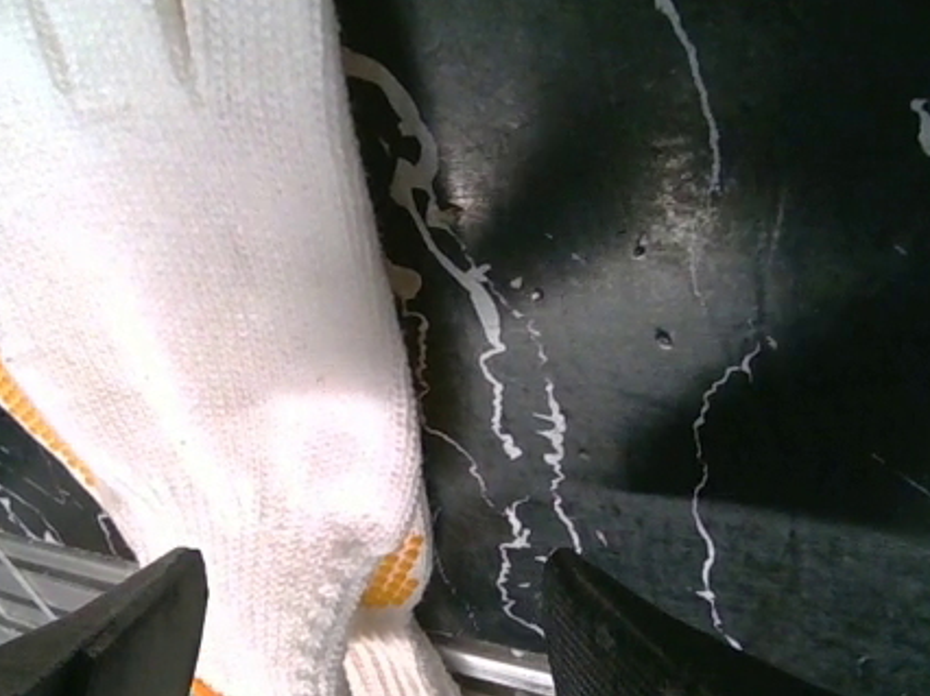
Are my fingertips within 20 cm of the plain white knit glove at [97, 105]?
Yes.
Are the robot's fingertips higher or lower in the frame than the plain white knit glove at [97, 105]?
Lower.
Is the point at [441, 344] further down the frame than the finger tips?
No.
